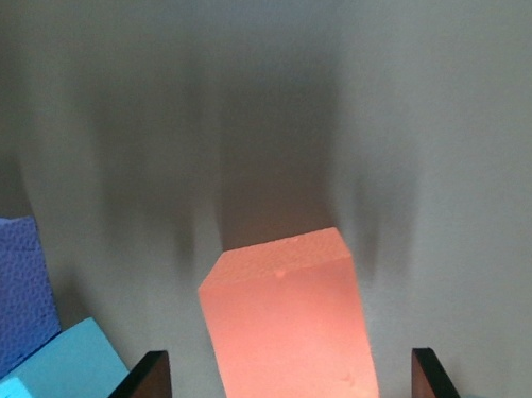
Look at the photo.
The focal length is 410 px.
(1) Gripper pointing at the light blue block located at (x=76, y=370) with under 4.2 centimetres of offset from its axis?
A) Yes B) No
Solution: B) No
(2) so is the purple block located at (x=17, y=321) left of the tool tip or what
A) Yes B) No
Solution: A) Yes
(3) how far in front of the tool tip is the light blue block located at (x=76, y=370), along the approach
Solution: 1.7 centimetres
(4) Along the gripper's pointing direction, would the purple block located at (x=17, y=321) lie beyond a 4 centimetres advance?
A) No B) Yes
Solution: A) No
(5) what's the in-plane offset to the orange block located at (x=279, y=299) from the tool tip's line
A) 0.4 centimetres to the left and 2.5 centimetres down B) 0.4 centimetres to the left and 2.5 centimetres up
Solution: B) 0.4 centimetres to the left and 2.5 centimetres up
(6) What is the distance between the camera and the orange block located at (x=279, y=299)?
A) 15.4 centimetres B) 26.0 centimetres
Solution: A) 15.4 centimetres
